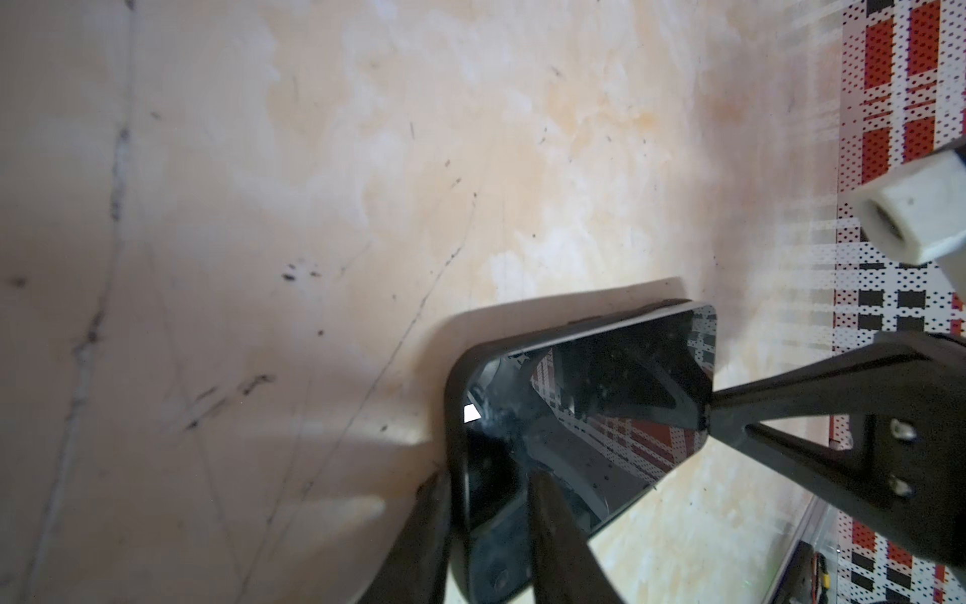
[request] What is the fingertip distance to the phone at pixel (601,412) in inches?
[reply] 1.9
